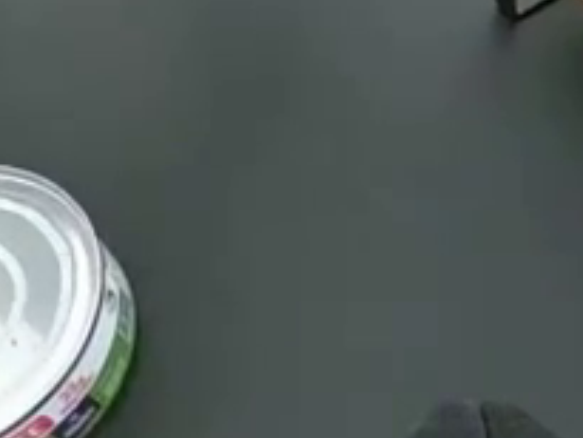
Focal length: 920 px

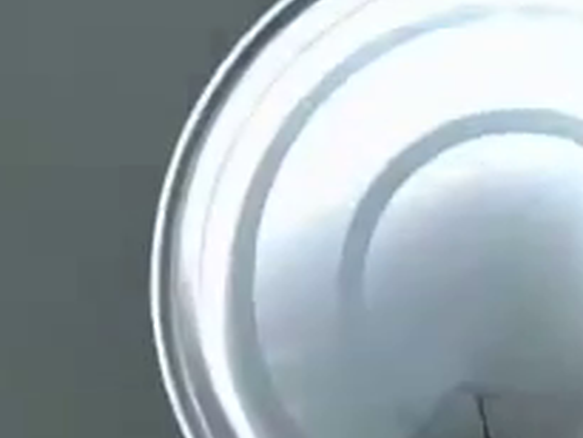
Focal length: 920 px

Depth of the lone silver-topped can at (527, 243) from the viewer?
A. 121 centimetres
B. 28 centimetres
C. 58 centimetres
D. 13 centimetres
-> D
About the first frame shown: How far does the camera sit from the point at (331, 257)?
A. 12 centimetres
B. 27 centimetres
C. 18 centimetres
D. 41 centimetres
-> B
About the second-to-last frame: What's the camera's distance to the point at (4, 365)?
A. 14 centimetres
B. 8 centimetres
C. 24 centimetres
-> C
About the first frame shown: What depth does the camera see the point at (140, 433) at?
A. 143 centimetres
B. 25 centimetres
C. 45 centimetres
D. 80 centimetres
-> B
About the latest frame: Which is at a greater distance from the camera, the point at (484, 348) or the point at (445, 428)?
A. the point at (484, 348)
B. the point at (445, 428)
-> A
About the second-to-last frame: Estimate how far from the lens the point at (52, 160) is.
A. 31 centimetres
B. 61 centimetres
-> A
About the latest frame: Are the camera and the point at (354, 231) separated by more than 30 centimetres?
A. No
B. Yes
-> A
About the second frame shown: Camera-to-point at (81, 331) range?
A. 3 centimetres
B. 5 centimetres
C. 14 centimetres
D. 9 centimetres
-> C
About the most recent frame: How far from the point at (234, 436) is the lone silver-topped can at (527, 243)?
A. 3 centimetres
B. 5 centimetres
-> B
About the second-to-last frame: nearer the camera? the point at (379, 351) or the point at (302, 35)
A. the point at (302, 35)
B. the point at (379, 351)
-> B
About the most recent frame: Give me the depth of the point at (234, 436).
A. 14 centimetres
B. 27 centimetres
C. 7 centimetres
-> A
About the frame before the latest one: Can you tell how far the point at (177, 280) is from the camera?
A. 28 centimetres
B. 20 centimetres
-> A
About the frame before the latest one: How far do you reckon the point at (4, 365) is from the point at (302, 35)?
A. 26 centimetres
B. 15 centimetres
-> B
